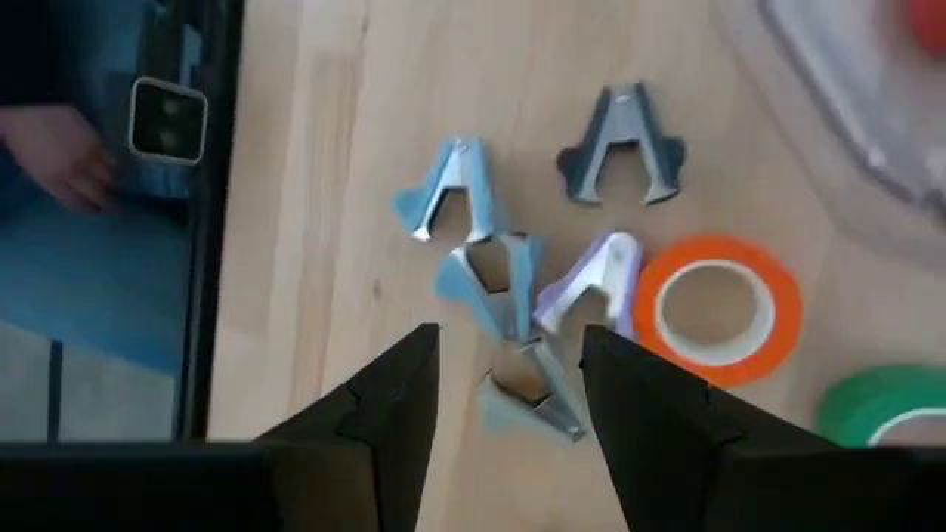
### How distant is the orange tape roll at [716, 308] from the gripper fingertips? (in mm) Reply in plain English.
Distance from the fingertips to the orange tape roll at [716, 308]: 148 mm.

